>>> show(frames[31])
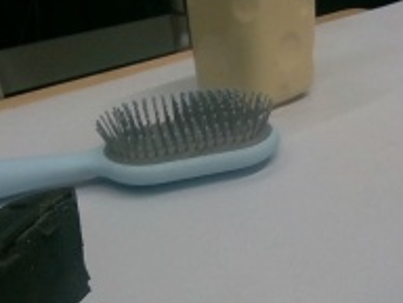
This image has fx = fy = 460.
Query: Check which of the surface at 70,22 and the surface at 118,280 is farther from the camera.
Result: The surface at 70,22 is deeper.
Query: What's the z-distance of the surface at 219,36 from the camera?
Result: About 36.1 centimetres from the camera.
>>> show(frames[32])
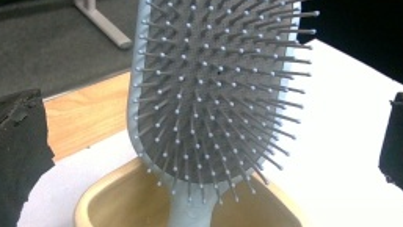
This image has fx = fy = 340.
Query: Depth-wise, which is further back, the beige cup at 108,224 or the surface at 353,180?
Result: The surface at 353,180, I'd say.
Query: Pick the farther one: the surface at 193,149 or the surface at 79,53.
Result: My answer is the surface at 79,53.
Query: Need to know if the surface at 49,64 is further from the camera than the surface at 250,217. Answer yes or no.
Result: yes
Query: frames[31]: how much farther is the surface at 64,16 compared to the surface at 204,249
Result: About 160.1 centimetres further away.
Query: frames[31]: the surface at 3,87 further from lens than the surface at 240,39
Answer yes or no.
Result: yes
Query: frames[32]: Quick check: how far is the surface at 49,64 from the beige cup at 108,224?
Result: The distance is about 136.6 centimetres.
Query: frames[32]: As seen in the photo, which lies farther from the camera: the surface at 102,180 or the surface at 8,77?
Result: It's the surface at 8,77.
